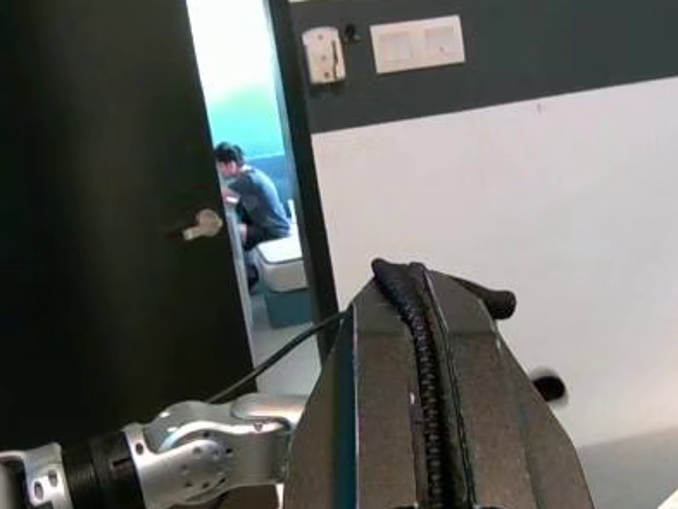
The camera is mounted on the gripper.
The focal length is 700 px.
the surface at (339, 232) distance from lens:
43.1in.
camera depth of the surface at (495, 390):
3.2in.
distance from camera to the surface at (352, 183):
42.7in.
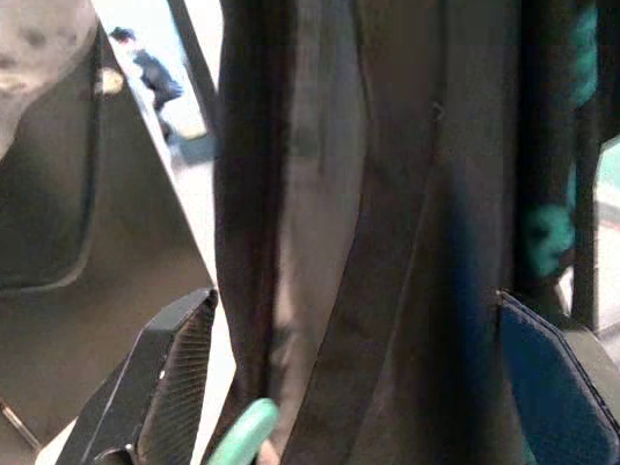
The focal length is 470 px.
the surface at (386, 348) distance from lens:
4.1in.
camera depth of the surface at (387, 84):
4.2in.
distance from camera to the surface at (482, 169):
4.0in.
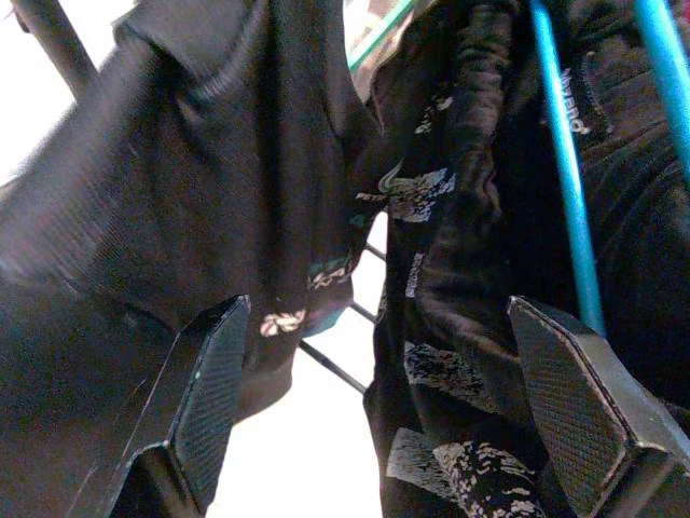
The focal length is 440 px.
the surface at (112, 480) distance from lens:
2.4in.
camera depth of the surface at (184, 424):
2.8in.
distance from camera to the surface at (129, 486):
2.4in.
